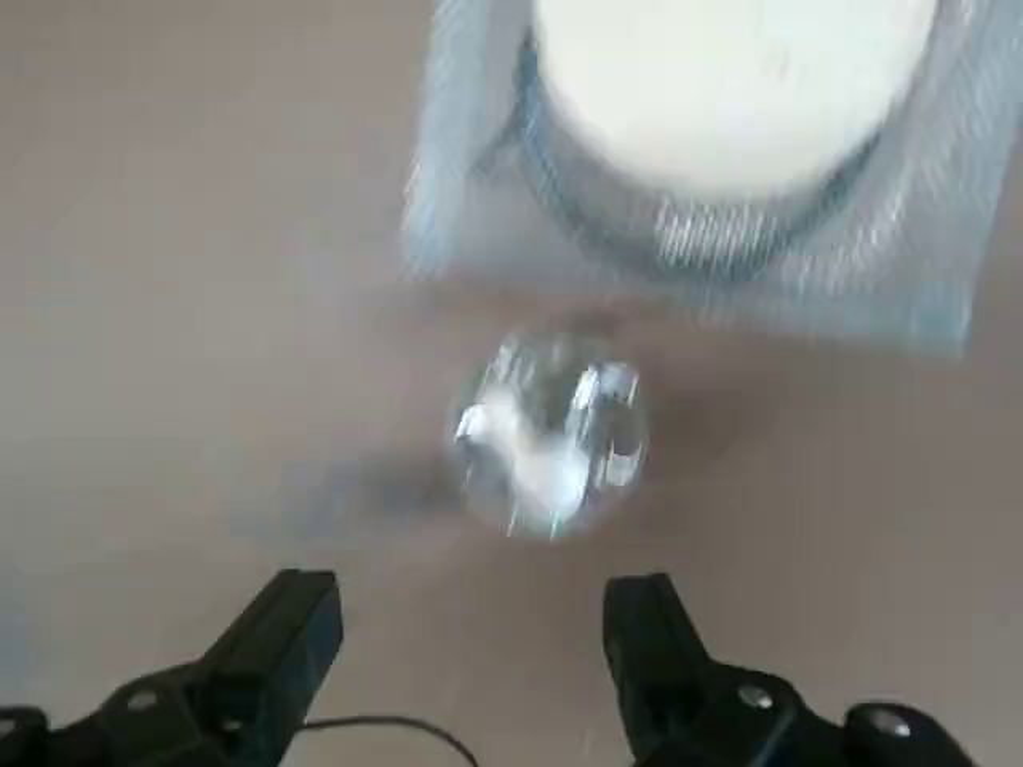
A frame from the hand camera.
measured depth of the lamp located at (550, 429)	280 millimetres
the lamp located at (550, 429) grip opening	88 millimetres
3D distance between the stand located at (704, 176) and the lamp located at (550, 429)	161 millimetres
